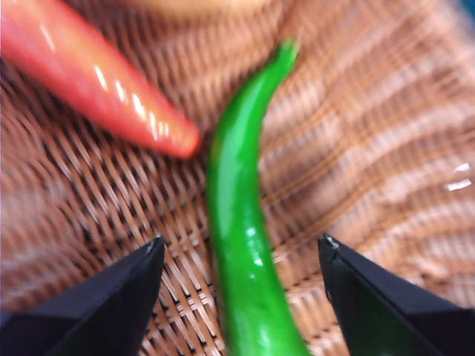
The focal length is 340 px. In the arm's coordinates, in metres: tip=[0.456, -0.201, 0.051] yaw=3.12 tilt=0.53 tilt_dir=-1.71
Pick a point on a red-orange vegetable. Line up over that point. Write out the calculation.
Red-orange vegetable: pixel (97, 82)
Where the gripper would land: (241, 245)
Gap right in the picture ≈ -0.055 m
Gap up in the picture ≈ 0.064 m
Picture right, in the arm's axes = (cos(yaw), sin(yaw)) = (cos(3.12), sin(3.12)) = (-1.000, 0.022)
Picture up, in the arm's axes = (-sin(yaw), cos(yaw)) = (-0.022, -1.000)
Move = gap right × picture right + gap up × picture up = -0.055 × (-1.000, 0.022) + 0.064 × (-0.022, -1.000) = (0.054, -0.065) m
Target = tip + move = (0.456, -0.201) + (0.054, -0.065) = (0.510, -0.266) m
Distance to move = √(0.054² + (-0.065)²) = 0.085 m
Lined up already (within 0.02 m)? 0.085 ≥ 0.02, so no
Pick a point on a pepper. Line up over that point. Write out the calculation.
Pepper: pixel (241, 223)
Where the gripper would land: (241, 245)
Gap right in the picture ≈ 0.000 m
Gap up in the picture ≈ 0.010 m
Picture right, in the arm's axes = (cos(yaw), sin(yaw)) = (cos(3.12), sin(3.12)) = (-1.000, 0.022)
Picture up, in the arm's axes = (-sin(yaw), cos(yaw)) = (-0.022, -1.000)
Move = gap right × picture right + gap up × picture up = 0.000 × (-1.000, 0.022) + 0.010 × (-0.022, -1.000) = (0.000, -0.010) m
Target = tip + move = (0.456, -0.201) + (0.000, -0.010) = (0.456, -0.211) m
Distance to move = √(0.000² + (-0.010)²) = 0.010 m
Lined up already (within 0.02 m)? 0.010 < 0.02, so yes
